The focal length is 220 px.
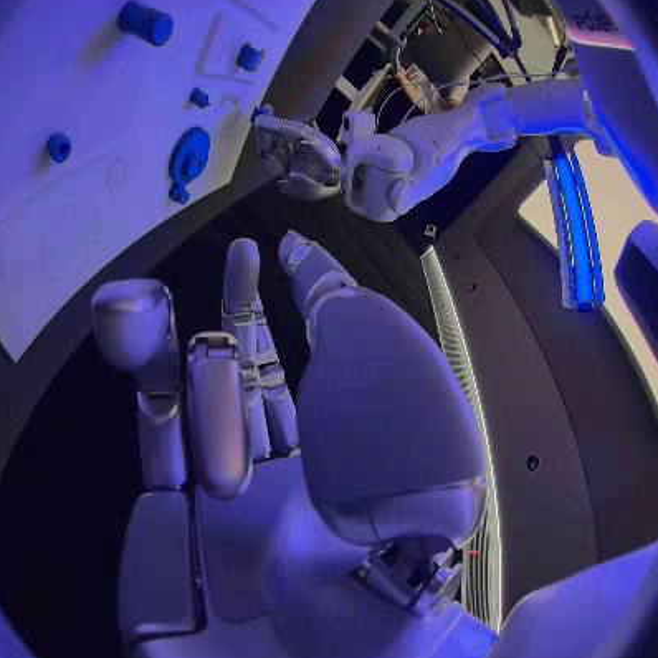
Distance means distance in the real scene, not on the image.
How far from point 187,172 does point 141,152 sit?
0.067m

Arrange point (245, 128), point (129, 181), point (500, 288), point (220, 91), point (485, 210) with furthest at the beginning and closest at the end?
point (485, 210) > point (500, 288) > point (245, 128) > point (220, 91) > point (129, 181)

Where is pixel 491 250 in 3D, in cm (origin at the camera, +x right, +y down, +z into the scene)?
(168.9, -63.2, 192.2)

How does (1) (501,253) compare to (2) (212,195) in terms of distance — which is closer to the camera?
(2) (212,195)

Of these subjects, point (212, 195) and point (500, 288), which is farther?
point (500, 288)

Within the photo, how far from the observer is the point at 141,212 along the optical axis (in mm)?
176

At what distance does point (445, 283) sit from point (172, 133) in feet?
8.570

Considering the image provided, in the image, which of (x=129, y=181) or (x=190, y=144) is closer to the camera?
(x=129, y=181)

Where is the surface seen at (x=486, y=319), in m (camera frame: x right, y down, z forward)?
(1.334, -0.057, 1.634)

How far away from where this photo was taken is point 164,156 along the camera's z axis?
0.534 ft

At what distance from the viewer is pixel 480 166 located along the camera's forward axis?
94.29 inches

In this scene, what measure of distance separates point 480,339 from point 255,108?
6.334 feet

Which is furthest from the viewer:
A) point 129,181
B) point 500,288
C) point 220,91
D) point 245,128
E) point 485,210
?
point 485,210

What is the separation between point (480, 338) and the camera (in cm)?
161.4

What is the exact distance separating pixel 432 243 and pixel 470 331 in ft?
4.923

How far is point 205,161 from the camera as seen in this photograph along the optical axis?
0.702ft

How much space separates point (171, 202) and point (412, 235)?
3.039m

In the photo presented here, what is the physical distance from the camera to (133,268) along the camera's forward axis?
8.85 inches

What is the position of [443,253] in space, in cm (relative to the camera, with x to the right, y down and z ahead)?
(149.2, -76.5, 263.0)

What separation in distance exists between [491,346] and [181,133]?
6.381 ft

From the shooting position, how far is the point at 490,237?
2026mm

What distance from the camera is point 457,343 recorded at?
70.01 inches

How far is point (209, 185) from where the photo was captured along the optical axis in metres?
0.292
